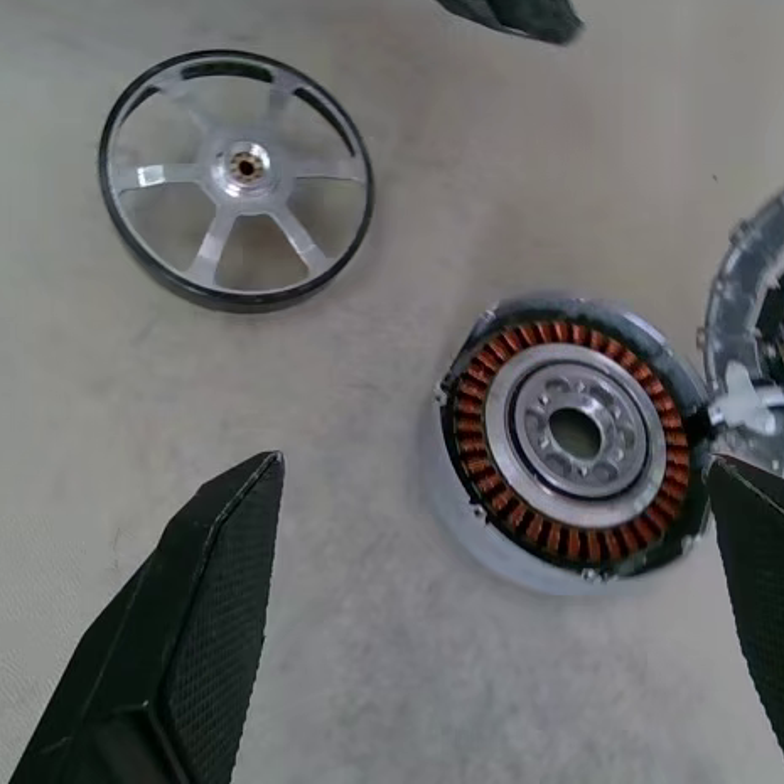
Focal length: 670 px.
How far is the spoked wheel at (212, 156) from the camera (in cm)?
20.7
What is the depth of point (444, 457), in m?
0.183
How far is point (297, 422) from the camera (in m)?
0.192
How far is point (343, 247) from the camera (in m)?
0.223
